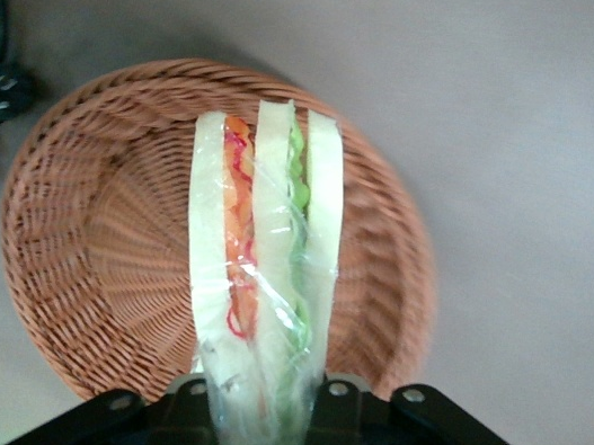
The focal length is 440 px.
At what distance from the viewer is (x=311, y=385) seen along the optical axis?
117 mm

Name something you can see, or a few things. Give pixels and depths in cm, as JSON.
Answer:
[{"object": "sandwich", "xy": [265, 274], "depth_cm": 11.4}, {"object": "basket", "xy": [89, 241], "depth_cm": 33.6}]

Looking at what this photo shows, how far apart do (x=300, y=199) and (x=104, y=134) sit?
0.697 ft

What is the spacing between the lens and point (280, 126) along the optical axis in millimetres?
124

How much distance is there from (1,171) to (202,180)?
1.002ft

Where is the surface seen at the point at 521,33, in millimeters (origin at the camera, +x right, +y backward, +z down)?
(132, -250, -111)

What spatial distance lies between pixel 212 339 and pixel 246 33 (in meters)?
0.221

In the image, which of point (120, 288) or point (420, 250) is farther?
point (120, 288)

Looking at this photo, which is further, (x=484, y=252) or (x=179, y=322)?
(x=179, y=322)

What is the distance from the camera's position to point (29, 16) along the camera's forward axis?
295 mm

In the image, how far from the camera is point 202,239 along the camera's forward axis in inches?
4.58

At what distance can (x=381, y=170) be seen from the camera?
0.768 ft

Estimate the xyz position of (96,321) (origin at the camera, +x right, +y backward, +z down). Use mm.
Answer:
(-160, -353, 79)

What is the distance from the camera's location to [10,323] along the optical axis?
1.311ft

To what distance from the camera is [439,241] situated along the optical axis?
0.304 metres

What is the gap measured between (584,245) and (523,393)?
12.8 cm

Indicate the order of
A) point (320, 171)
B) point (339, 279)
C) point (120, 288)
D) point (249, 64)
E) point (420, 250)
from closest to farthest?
point (320, 171) → point (420, 250) → point (249, 64) → point (339, 279) → point (120, 288)

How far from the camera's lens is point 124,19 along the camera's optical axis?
285mm
